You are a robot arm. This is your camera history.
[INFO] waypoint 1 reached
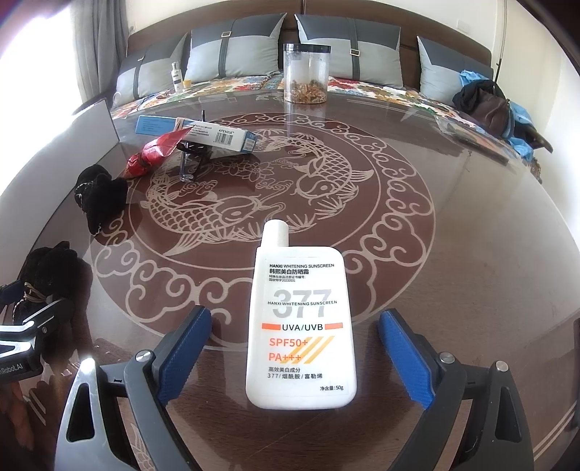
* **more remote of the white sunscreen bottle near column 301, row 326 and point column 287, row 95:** point column 287, row 95
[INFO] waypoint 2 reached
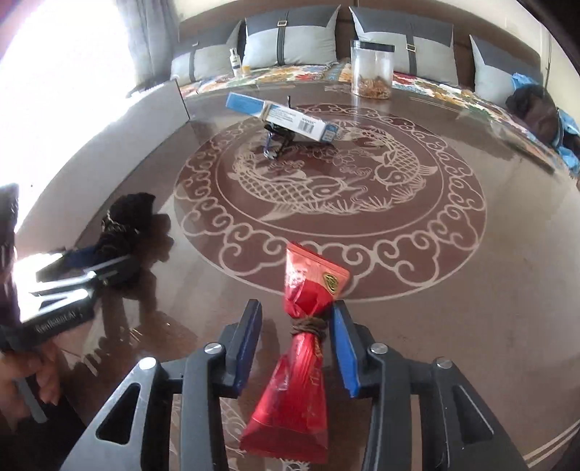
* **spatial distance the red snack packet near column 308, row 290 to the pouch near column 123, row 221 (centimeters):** 17.5
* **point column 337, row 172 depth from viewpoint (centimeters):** 20.6
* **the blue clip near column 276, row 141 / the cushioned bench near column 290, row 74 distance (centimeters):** 79.9
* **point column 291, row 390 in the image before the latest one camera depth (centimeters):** 7.8
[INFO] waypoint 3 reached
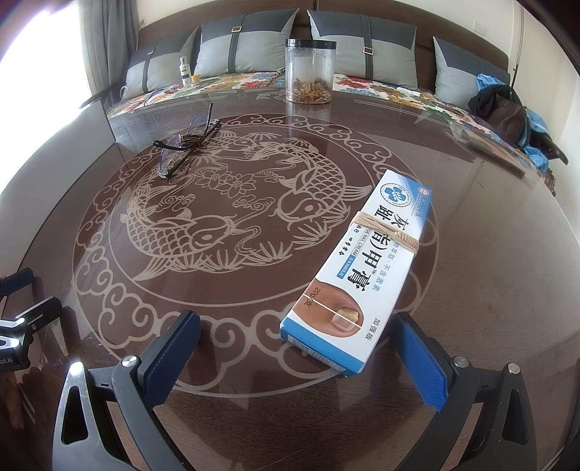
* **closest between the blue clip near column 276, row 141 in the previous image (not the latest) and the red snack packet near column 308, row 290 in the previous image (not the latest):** red snack packet
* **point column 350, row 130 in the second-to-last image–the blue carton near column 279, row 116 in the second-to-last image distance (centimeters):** 10.0
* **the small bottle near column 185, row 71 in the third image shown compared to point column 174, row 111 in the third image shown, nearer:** point column 174, row 111 in the third image shown
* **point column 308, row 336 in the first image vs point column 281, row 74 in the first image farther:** point column 281, row 74 in the first image
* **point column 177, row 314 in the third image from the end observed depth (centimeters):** 11.7
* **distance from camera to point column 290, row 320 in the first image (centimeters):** 9.9
